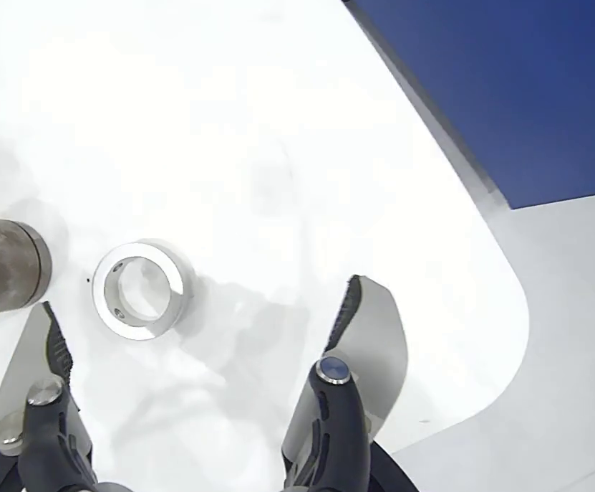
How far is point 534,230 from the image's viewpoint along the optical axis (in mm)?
896

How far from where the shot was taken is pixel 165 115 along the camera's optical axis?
173mm

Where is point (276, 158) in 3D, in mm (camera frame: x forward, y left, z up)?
(175, 12, 43)

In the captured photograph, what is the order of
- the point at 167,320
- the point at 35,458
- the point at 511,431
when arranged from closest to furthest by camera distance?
the point at 35,458 → the point at 167,320 → the point at 511,431

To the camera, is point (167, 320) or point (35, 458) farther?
point (167, 320)

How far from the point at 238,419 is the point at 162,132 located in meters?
0.16

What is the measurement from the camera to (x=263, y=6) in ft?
0.57

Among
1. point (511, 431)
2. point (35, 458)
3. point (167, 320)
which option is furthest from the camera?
point (511, 431)

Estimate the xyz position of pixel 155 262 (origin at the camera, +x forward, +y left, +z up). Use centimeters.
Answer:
(16.0, 7.2, -0.8)

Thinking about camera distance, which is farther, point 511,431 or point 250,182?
point 511,431

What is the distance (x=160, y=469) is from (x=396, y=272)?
0.17m

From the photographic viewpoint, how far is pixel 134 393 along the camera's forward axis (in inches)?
6.76

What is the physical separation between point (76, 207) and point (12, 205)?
42 millimetres

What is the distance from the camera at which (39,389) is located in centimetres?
7.2

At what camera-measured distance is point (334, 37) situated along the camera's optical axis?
6.96 inches

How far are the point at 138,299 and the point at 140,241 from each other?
0.104 ft

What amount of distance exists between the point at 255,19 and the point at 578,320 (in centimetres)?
103.1

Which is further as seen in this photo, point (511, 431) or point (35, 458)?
point (511, 431)

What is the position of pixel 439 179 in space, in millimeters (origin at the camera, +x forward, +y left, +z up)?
(178, -64, 30)

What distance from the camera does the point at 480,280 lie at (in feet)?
0.59

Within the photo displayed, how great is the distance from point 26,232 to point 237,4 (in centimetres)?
16.1

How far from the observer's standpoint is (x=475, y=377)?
0.18 meters

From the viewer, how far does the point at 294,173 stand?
0.18 meters
